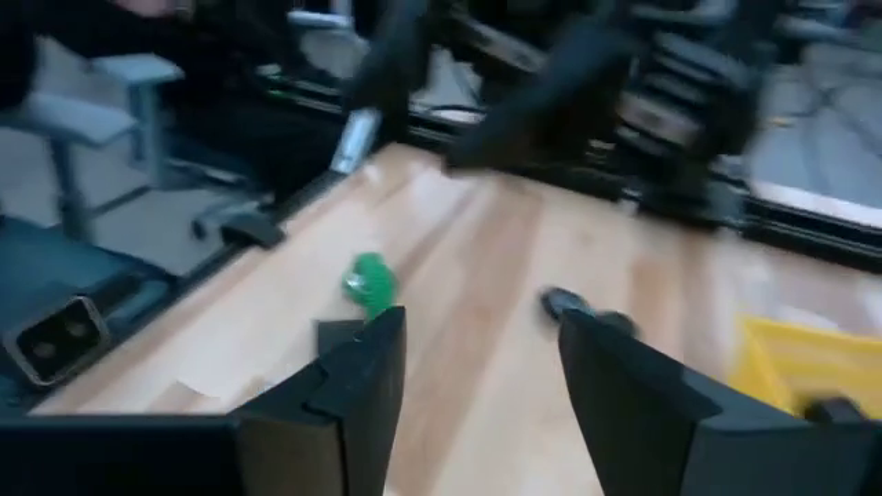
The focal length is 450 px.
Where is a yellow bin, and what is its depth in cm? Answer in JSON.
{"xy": [801, 364], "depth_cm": 30.9}
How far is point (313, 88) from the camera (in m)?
0.674
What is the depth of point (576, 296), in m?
0.367
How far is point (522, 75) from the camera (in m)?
0.201
